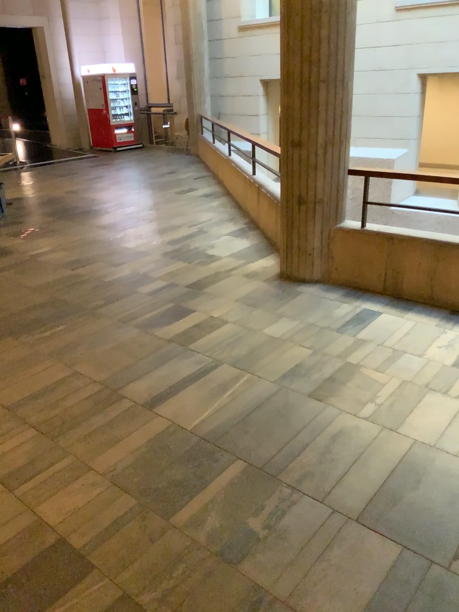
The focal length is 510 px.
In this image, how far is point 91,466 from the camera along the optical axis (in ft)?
7.57

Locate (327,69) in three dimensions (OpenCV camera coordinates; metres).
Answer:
(0.71, -1.64, 3.62)

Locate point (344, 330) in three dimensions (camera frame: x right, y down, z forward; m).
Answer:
(0.78, 0.21, 3.43)

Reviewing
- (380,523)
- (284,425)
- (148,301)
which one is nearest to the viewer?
(380,523)

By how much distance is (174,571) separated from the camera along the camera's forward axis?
179 centimetres

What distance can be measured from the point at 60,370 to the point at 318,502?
179 cm

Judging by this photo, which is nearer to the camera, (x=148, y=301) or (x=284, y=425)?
(x=284, y=425)

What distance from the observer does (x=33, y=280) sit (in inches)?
180

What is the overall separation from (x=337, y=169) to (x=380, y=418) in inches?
86.2

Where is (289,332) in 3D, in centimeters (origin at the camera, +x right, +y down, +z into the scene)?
(41, 22, 344)

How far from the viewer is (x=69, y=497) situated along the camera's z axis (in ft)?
7.00

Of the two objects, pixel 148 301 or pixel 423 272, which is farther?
pixel 148 301

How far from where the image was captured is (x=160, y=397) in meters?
2.80

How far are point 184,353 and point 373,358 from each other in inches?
46.0

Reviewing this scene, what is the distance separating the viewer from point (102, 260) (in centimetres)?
492

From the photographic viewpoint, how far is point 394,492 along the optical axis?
2086mm

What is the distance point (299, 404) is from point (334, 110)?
2334 mm

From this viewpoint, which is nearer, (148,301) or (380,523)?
(380,523)

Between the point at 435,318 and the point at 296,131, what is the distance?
5.51ft

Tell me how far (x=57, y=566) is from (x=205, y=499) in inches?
23.7

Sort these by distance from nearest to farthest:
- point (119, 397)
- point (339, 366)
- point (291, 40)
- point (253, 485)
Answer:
1. point (253, 485)
2. point (119, 397)
3. point (339, 366)
4. point (291, 40)

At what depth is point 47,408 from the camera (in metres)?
2.73

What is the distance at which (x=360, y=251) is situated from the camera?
402cm
